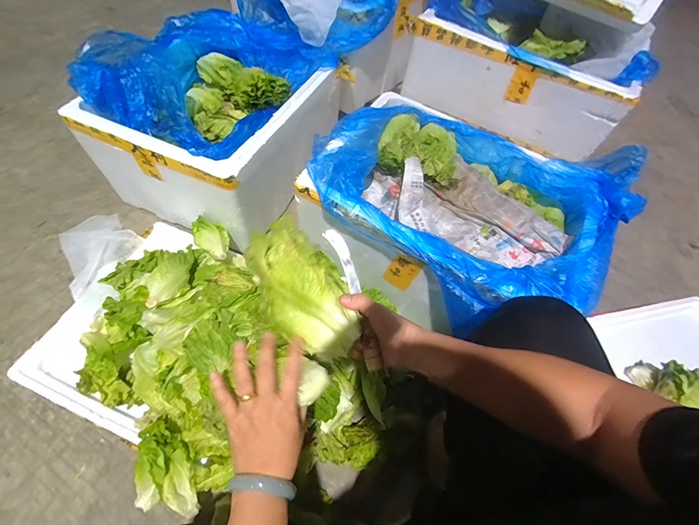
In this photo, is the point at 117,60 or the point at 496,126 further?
the point at 496,126

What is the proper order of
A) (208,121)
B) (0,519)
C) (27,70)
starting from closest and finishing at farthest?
1. (0,519)
2. (208,121)
3. (27,70)

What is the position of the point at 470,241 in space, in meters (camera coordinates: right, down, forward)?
(0.275, -0.048, 0.736)

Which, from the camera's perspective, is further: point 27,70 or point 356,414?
point 27,70

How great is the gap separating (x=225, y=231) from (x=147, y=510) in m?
0.57

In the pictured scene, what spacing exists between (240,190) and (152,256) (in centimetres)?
26.6

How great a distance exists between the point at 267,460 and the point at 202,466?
1.034 ft

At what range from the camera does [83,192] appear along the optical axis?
982 mm

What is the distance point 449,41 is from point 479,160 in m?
0.34

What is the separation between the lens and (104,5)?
171.6 cm

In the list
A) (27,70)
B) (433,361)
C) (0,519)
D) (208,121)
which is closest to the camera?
(433,361)

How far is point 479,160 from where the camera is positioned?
84.3 centimetres

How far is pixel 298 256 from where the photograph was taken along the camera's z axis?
430 mm

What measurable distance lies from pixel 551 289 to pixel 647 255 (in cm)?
87.0

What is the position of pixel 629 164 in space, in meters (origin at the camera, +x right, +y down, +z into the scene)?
(0.605, -0.212, 0.698)

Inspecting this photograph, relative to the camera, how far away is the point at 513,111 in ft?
3.02

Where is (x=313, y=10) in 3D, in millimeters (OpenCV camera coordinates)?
(-93, -660, 847)

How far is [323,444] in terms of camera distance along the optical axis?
64.5 cm

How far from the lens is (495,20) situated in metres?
0.93

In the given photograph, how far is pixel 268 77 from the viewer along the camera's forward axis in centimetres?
83.7

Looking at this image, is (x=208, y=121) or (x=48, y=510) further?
(x=208, y=121)

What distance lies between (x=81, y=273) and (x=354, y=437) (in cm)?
72.5

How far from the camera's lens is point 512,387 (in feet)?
1.18
